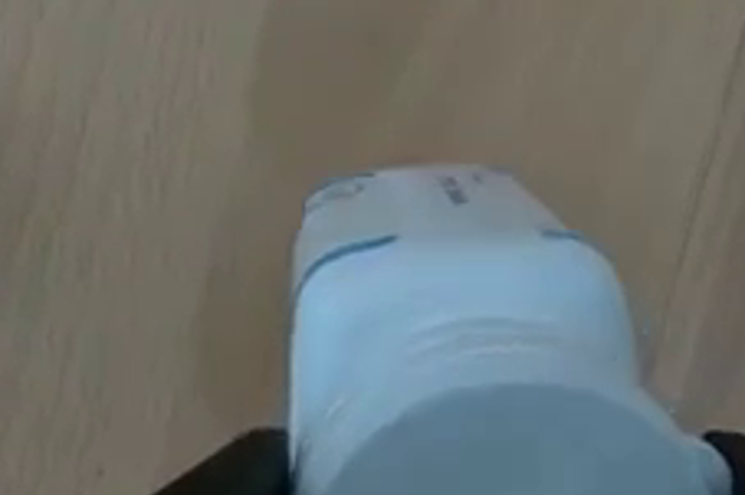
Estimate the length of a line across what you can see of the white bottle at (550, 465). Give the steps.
Real span ≈ 3.8 cm
Edge pixels: (297, 465), (720, 465)
Span in pixels = 720 - 297 = 423 px
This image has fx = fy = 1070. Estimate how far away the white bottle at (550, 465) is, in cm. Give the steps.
Distance from the camera = focal length × real span / span in pixels = 1070 × 3.8 / 423 = 9.6 cm
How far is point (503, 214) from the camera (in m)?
0.13
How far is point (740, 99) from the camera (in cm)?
32.2
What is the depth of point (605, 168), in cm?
18.2
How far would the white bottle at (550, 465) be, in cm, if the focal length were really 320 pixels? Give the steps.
Distance from the camera = focal length × real span / span in pixels = 320 × 3.8 / 423 = 2.9 cm
